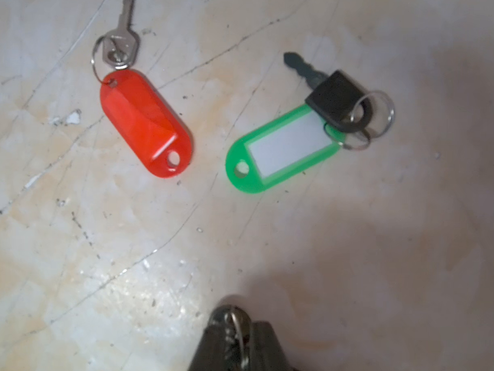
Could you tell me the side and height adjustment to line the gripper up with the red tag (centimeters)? 3.4 cm to the left and 5.6 cm up.
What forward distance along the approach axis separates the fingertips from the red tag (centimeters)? 4.7 cm or so.
